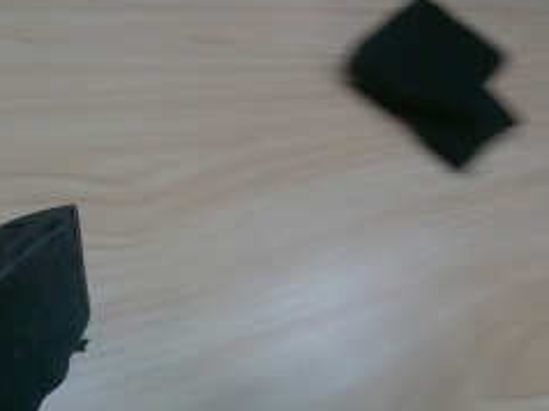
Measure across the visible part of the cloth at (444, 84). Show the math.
True size ≈ 8.9 cm
Opposite edges: (379, 30), (502, 131)
Apparent size = √((502 − 379)² + (131 − 30)²) = 159 px
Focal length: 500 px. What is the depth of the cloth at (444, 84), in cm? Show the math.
Depth = focal length × true size / apparent size = 500 × 8.9 / 159 = 28.0 cm
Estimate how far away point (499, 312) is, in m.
0.18
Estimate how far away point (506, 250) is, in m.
0.21
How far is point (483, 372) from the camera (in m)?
0.16
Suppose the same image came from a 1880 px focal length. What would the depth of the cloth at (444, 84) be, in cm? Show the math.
Depth = focal length × true size / apparent size = 1880 × 8.9 / 159 = 105.2 cm
